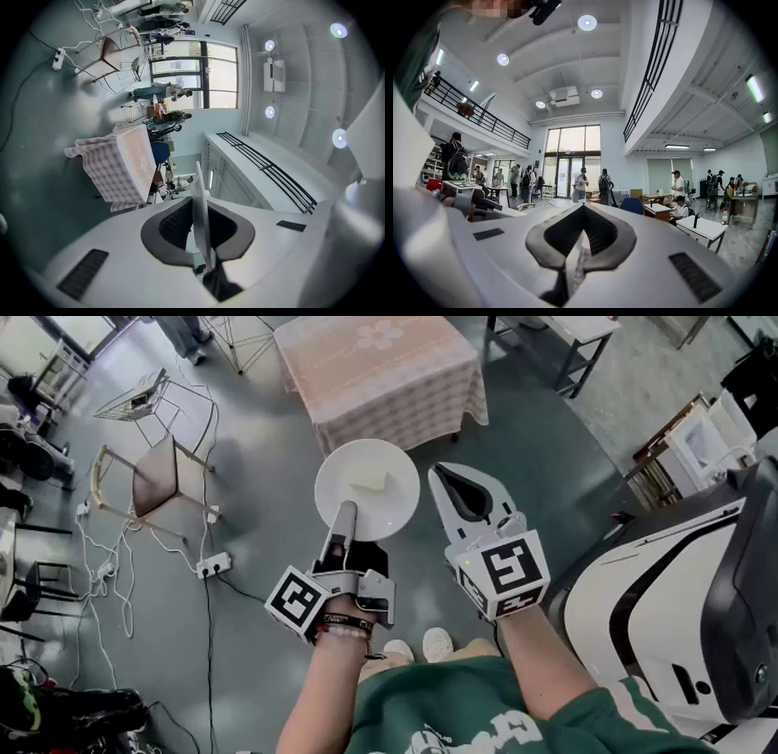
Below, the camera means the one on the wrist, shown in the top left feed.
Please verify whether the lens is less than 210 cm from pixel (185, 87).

no

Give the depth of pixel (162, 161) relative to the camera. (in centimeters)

Maybe 170.7 cm.

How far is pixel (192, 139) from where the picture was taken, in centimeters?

I'd say 454.7 cm.

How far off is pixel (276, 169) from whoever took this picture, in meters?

About 2.028 m.

